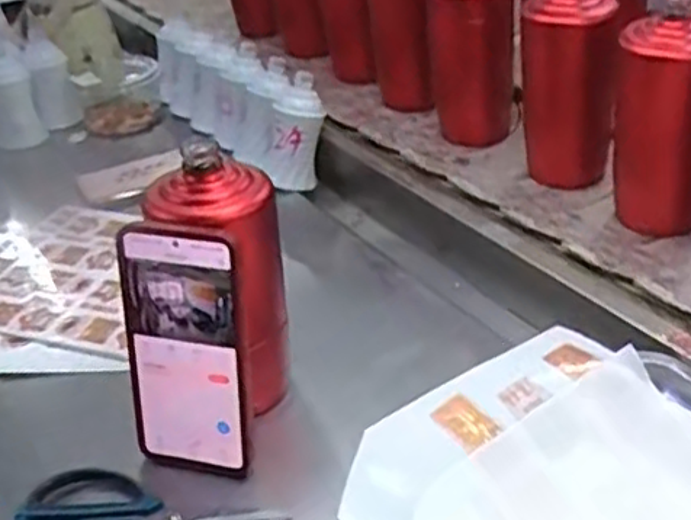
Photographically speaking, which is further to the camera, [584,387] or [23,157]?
[23,157]

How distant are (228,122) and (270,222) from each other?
48.4 cm

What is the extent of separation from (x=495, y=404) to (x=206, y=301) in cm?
20.0

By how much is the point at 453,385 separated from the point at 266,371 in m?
0.13

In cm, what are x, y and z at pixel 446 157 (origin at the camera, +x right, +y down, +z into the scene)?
(10.6, -10.8, 88.5)

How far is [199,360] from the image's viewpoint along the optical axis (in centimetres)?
54.5

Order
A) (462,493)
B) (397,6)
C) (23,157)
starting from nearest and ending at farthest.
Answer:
(462,493) → (397,6) → (23,157)

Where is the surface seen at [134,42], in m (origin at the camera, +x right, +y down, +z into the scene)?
(-0.346, -0.357, 1.405)

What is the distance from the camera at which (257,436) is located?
1.919 feet

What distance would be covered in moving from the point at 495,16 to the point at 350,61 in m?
0.33

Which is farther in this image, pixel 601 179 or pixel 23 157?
pixel 23 157

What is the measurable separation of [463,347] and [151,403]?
25.4 centimetres

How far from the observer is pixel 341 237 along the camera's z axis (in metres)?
0.83

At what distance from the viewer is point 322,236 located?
0.84 meters

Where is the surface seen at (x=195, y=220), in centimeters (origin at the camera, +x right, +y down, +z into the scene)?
(-9.3, -2.5, 53.2)

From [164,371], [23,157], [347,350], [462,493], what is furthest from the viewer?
[23,157]

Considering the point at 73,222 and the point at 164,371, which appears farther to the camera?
the point at 73,222

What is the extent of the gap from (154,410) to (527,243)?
351mm

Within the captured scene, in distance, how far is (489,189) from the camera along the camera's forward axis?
817 millimetres

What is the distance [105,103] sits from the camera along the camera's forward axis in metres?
1.16

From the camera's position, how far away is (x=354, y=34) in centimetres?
113.4

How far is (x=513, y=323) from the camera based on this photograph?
2.257 ft

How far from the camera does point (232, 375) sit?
0.54 m
